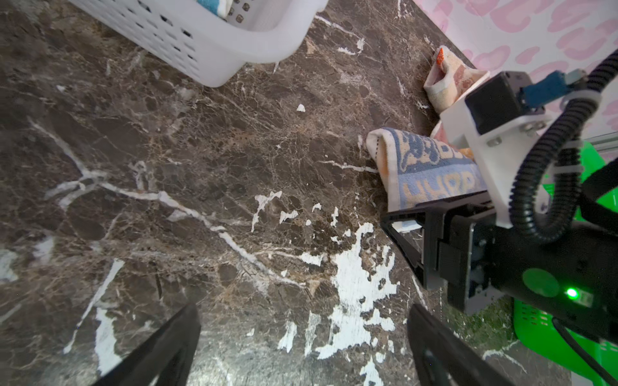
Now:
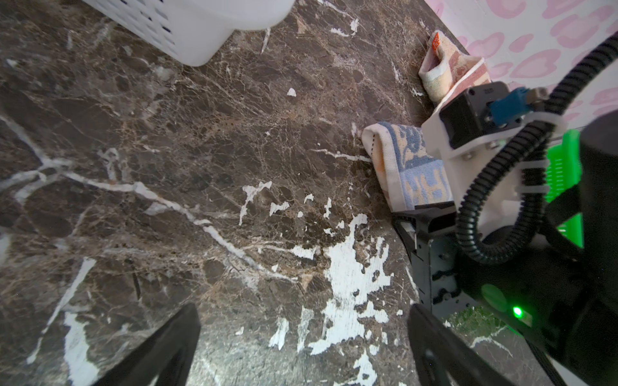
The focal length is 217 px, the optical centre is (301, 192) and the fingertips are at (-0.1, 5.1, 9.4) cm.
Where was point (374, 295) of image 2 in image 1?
[380, 303]
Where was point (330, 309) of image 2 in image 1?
[337, 315]
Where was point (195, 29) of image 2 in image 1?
[216, 58]
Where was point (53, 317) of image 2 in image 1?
[86, 312]
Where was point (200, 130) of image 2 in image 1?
[217, 144]
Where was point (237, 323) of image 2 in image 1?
[248, 324]
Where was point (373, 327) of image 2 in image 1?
[379, 335]
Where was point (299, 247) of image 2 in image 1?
[307, 254]
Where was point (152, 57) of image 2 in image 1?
[177, 79]
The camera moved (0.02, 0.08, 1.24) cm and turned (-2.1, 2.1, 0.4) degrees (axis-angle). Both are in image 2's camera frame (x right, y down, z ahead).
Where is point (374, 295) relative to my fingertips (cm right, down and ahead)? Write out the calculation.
In image 1: (380, 303)
Lens distortion: small
Without the rotation = (380, 303) rotated by (2.1, -2.1, -0.4) degrees = (371, 291)
Shift in y = 291 − 295 = -4 px, too small to triangulate
Depth by eye ≈ 24.6 cm
Right of the camera ≈ 8.3 cm
Down from the camera ≈ 10.9 cm
From the fingertips = (right, down, depth) − fingertips = (8.3, 10.9, 24.6) − (-0.1, 5.1, 9.4) = (8.4, 5.8, 15.2) cm
Would closing now pinch that exact spot? no
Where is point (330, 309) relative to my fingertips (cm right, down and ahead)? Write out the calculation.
In image 1: (337, 315)
Lens distortion: small
Without the rotation = (337, 315) rotated by (2.1, -2.1, -0.4) degrees = (329, 304)
Shift in y = 304 − 309 = -5 px, too small to triangulate
Depth by eye ≈ 21.7 cm
Right of the camera ≈ 3.0 cm
Down from the camera ≈ 10.9 cm
From the fingertips = (right, down, depth) − fingertips = (3.0, 10.9, 21.7) − (-0.1, 5.1, 9.4) = (3.1, 5.8, 12.3) cm
Would closing now pinch that exact spot? no
